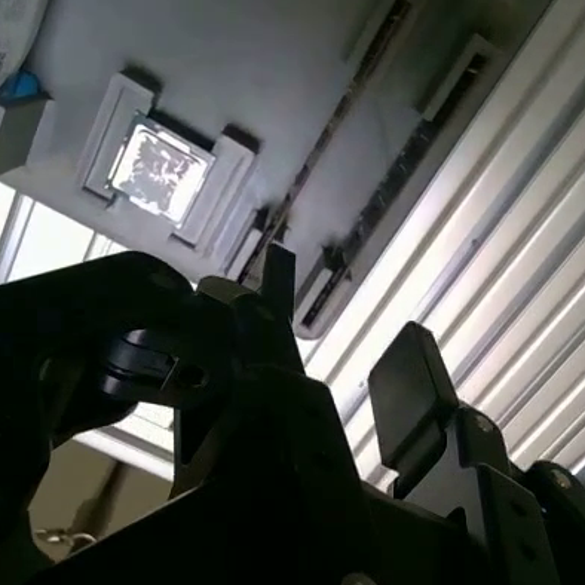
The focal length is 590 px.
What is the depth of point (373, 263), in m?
0.290
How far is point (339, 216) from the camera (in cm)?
27.2
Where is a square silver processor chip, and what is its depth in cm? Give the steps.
Location: (162, 170)
Edge pixels: (120, 151), (198, 190)
Size in the image = sqrt((198 - 120)^2 + (190 - 151)^2) = 87 px
Real size: about 3.6 cm
Distance from the camera = focal length * real size / size in the image = 590 * 3.6 / 87 = 24.4 cm
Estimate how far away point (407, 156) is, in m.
0.258
